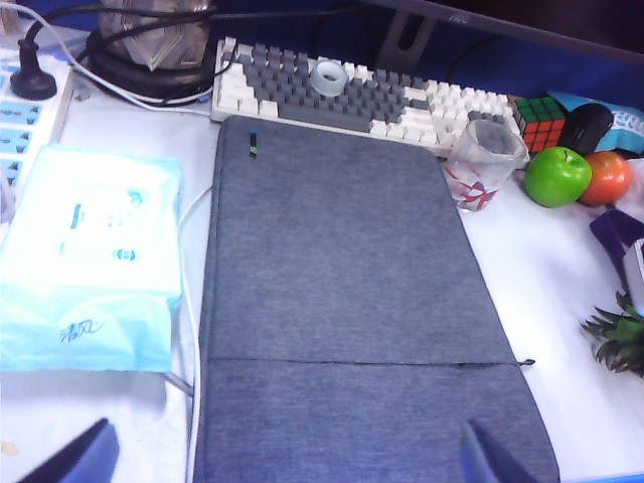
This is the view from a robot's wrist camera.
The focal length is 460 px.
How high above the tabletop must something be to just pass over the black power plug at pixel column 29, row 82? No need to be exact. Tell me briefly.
It reaches 8 cm.
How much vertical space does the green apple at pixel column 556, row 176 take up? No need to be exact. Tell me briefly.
It's 7 cm tall.
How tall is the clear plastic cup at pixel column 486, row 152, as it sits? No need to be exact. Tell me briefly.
It's 8 cm tall.
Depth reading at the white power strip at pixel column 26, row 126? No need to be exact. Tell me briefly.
About 42 cm from the camera.
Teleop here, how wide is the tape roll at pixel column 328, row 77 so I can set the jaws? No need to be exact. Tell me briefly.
My estimate is 5 cm.
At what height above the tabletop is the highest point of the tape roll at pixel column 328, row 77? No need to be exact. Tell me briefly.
Its top is 6 cm up.
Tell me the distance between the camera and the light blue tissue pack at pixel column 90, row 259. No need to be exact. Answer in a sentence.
The light blue tissue pack at pixel column 90, row 259 sits about 32 cm away.
